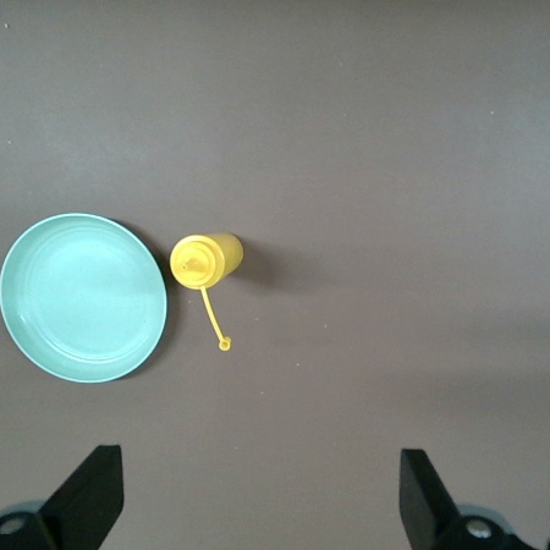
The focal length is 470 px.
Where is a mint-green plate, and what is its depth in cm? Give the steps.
Location: (82, 290)
Edge pixels: (83, 214), (83, 381)
Span in pixels = 381 − 214 = 167 px
Physical span ≈ 19.6 cm
Depth = focal length × physical span ÷ span in pixels = 470 × 19.6 ÷ 167 = 55.2 cm
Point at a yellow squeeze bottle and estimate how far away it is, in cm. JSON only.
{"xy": [202, 259], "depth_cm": 40.0}
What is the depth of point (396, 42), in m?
0.499
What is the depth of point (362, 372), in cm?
55.8
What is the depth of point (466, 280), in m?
0.534
